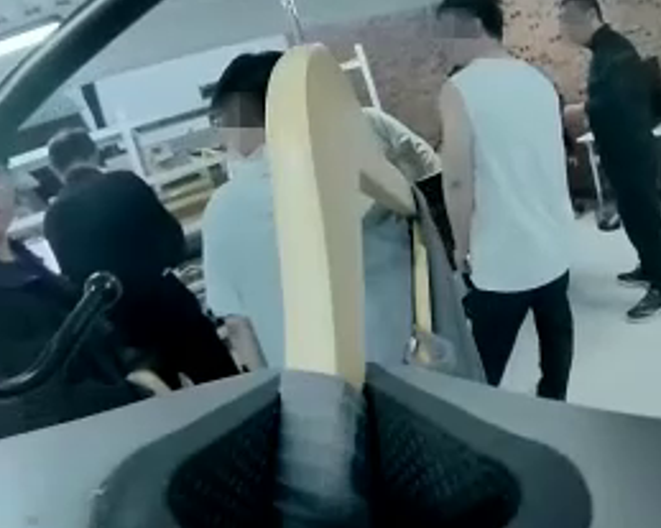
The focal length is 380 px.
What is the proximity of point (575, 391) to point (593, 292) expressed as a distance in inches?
31.66

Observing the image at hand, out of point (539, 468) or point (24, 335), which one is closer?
point (539, 468)

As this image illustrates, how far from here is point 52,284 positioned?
0.689 meters

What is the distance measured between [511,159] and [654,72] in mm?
2291

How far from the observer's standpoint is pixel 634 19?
6.671 feet

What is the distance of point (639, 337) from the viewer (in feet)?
5.402

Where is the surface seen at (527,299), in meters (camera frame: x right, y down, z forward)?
(0.628, 0.136, 1.210)

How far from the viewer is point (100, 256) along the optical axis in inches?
45.47

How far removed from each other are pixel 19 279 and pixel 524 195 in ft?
4.129

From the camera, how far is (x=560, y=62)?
9.067ft

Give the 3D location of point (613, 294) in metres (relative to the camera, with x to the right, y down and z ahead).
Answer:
(1.598, 0.254, 1.996)

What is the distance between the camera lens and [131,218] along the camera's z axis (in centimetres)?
117.9

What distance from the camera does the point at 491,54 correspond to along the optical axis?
1047 millimetres

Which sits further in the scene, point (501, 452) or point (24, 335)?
point (24, 335)

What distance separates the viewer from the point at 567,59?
105.78 inches

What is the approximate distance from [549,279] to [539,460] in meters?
1.264

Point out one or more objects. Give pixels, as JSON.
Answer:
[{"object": "wooden hanger", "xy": [310, 210]}]
